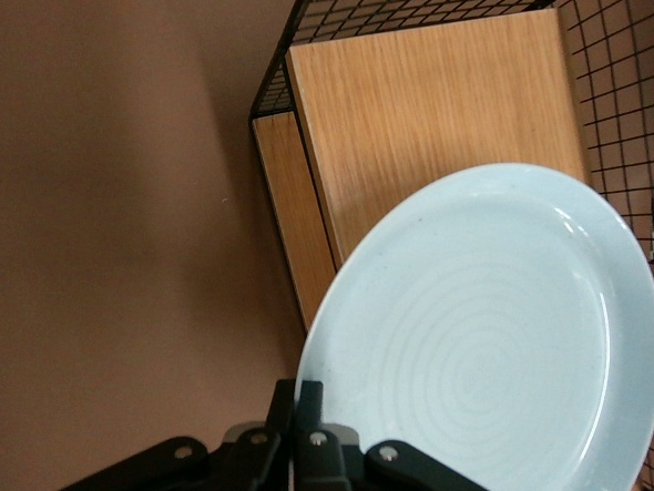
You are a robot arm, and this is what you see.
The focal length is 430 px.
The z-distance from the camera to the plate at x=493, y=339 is 17.6 cm.
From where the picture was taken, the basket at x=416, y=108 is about 20.9 cm away.
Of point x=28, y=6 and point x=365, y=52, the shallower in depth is point x=365, y=52.
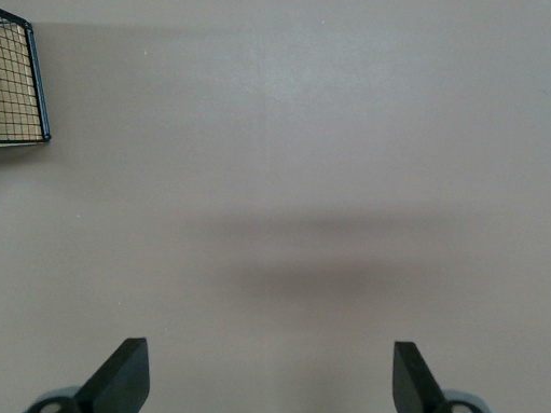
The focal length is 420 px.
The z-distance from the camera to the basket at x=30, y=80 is 57.4 cm.
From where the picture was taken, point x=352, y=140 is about 55.6 cm away.
